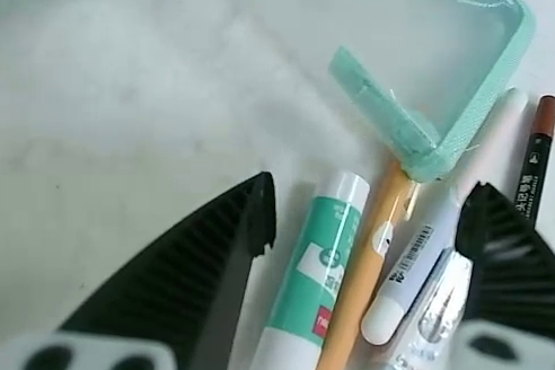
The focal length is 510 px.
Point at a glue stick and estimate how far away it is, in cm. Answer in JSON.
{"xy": [323, 269], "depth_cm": 17.2}
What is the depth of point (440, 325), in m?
0.18
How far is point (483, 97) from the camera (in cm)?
22.9
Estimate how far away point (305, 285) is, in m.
0.17
